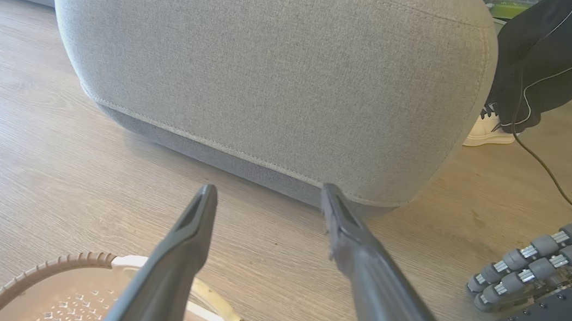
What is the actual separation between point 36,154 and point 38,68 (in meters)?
0.337

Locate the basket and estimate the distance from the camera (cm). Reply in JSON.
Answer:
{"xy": [66, 263], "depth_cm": 20.0}

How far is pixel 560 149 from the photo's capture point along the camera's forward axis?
0.804 m

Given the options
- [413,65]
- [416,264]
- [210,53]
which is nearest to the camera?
[413,65]

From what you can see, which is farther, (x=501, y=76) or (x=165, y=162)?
(x=501, y=76)

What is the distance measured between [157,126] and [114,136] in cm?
18.6

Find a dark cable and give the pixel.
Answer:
(545,167)

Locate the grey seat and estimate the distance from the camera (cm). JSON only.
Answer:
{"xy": [268, 70], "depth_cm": 28.2}

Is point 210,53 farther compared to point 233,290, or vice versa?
point 233,290

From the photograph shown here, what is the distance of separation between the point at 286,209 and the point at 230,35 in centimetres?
29.0

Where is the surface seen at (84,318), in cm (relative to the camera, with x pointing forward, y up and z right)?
(23.8, -15.0, -19.0)

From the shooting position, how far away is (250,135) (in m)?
0.342

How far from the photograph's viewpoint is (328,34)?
249mm

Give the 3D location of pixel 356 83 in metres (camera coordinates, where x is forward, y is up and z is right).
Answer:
(0.261, 0.075, 0.067)

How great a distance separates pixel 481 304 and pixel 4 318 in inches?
19.57

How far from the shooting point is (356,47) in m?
0.247

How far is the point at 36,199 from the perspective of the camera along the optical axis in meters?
0.387

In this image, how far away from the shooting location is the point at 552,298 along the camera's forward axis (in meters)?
0.272

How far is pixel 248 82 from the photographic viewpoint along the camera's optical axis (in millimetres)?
297

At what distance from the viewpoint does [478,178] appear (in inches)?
24.88
